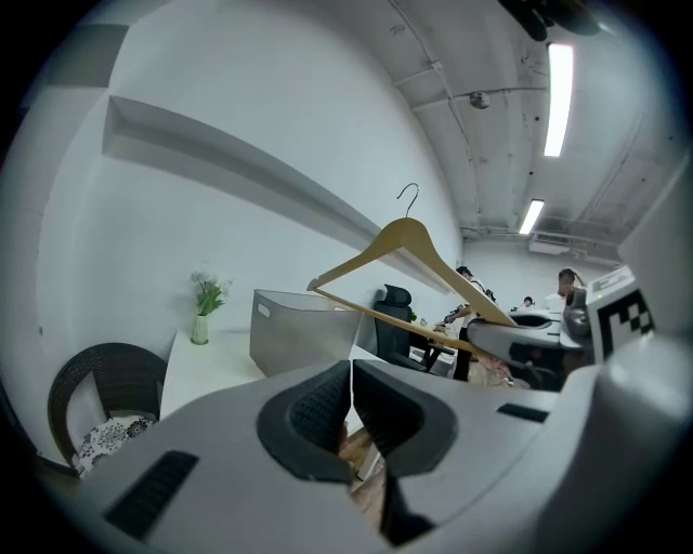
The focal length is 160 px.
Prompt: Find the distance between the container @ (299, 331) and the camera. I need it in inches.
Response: 15.7 inches

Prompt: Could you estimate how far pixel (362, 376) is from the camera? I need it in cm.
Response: 9.0 centimetres

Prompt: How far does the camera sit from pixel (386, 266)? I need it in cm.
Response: 150.8 centimetres

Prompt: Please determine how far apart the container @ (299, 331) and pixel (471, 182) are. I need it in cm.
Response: 333.9 centimetres

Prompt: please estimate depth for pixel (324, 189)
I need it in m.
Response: 0.726 metres

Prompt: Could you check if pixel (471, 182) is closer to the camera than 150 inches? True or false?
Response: True

